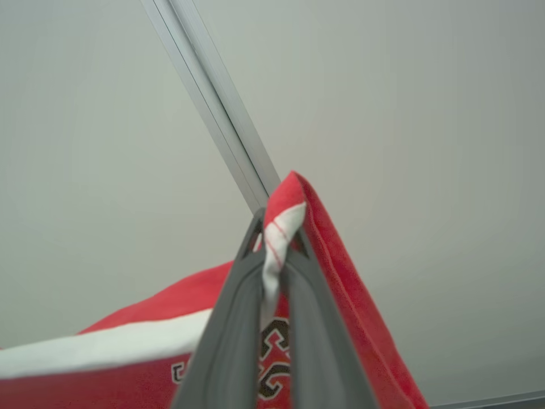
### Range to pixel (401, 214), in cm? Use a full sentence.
The z-distance from the camera to pixel (401, 214) is 41.1 cm.

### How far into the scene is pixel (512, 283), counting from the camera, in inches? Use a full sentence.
In this image, the depth of pixel (512, 283) is roughly 16.0 in.

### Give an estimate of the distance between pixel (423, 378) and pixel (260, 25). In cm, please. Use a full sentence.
The Euclidean distance from pixel (423, 378) to pixel (260, 25) measures 64.8 cm.

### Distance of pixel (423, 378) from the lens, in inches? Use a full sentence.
Pixel (423, 378) has a depth from the camera of 19.4 in.

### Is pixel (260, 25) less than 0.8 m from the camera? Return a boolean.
true

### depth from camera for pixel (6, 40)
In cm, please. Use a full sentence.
Along the camera's viewing axis, pixel (6, 40) is 46.1 cm out.

